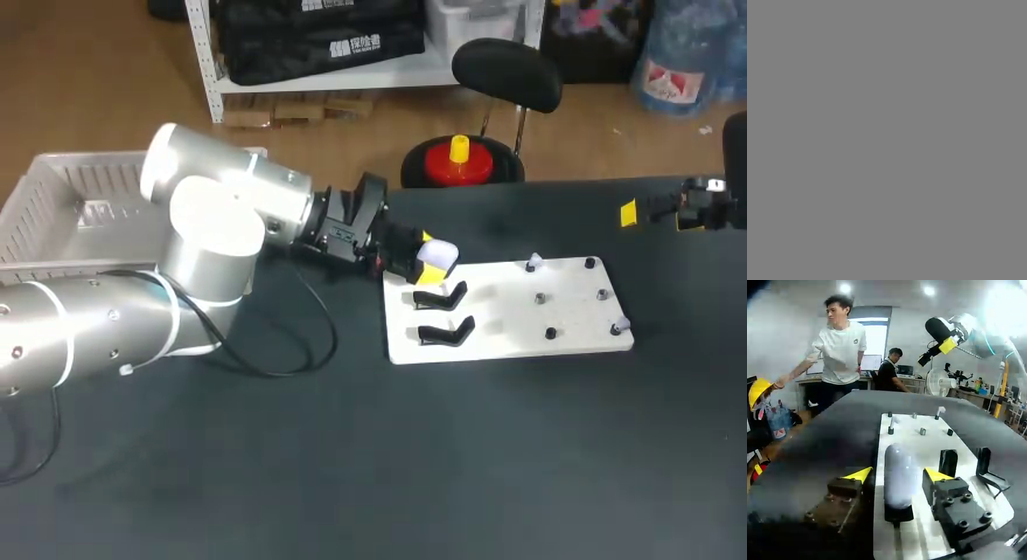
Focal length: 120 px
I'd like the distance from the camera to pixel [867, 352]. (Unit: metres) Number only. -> 2.58
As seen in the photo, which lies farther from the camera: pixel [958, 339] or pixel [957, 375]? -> pixel [957, 375]
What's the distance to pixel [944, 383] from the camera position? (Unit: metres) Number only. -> 1.05
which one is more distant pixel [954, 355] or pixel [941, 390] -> pixel [954, 355]
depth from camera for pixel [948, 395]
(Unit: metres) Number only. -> 1.76
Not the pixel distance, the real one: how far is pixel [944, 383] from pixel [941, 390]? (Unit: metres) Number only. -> 0.08
